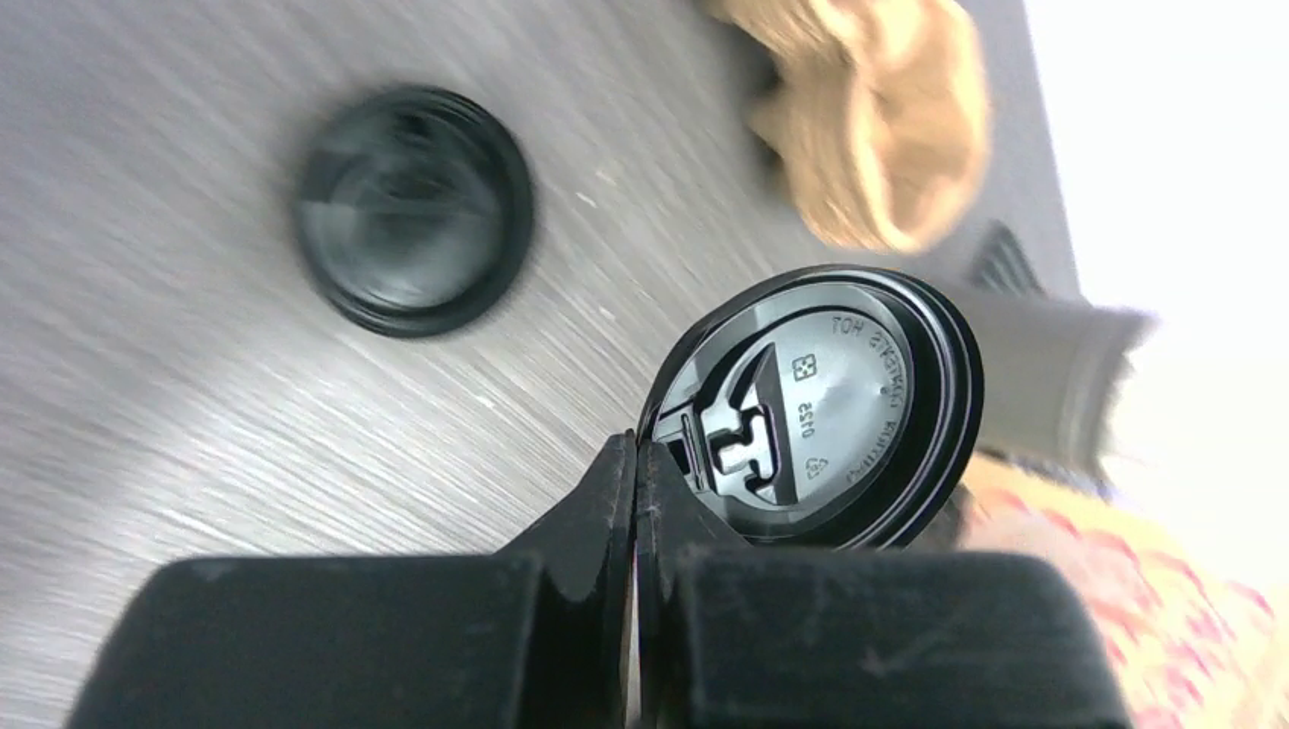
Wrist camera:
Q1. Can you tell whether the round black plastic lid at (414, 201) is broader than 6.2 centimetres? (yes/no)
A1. Yes

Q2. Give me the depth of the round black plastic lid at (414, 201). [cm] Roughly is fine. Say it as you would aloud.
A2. Twenty-five centimetres

